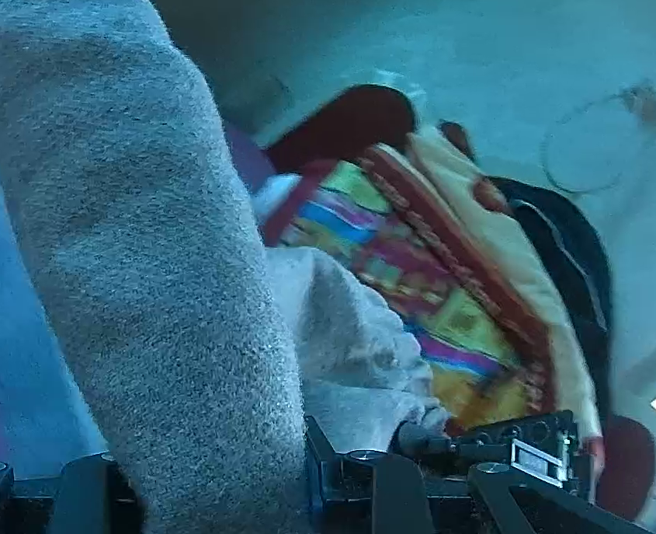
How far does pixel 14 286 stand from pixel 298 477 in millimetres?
209

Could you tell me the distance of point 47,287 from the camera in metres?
0.099

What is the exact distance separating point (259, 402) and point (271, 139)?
1578mm

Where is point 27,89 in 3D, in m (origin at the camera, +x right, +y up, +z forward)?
(-0.059, 0.037, 0.101)

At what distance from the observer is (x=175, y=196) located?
0.104 metres

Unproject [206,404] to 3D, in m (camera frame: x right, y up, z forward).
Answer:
(-0.021, -0.024, 0.098)

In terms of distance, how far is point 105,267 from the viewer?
9.8 centimetres

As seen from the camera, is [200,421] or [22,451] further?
[22,451]

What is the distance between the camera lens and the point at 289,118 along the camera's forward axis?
1.632 metres

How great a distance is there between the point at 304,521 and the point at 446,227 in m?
0.802

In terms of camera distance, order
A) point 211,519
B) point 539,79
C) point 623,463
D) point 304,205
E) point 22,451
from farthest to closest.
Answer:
1. point 539,79
2. point 623,463
3. point 304,205
4. point 22,451
5. point 211,519

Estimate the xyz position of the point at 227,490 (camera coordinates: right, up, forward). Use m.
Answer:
(-0.017, -0.040, 0.096)

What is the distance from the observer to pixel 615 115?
1361mm

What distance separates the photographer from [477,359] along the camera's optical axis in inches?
31.77

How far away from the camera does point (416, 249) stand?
0.884 meters

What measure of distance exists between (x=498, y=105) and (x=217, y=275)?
4.816ft

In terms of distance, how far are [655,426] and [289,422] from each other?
1.413m

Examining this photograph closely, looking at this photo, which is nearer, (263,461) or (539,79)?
(263,461)

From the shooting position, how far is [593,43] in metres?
1.402

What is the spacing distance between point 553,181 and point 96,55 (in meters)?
1.413

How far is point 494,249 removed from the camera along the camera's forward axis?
2.782 feet

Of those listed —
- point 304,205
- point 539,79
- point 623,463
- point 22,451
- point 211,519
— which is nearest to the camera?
point 211,519

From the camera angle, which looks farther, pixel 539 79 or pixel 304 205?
pixel 539 79
